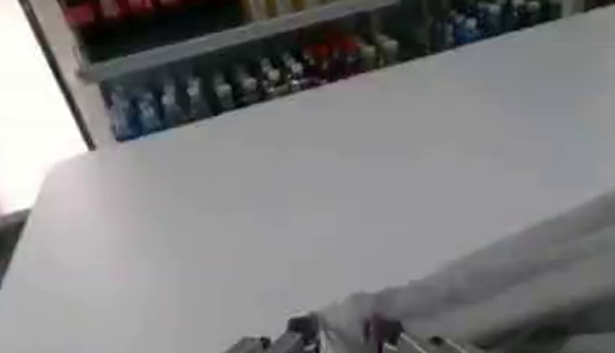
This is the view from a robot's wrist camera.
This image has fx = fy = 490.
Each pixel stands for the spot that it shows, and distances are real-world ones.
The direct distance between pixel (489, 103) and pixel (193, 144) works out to 331 millimetres.
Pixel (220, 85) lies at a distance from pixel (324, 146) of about 1009 millimetres.
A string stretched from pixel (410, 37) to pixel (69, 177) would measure 1123 millimetres.
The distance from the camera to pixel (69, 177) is 560 millimetres.
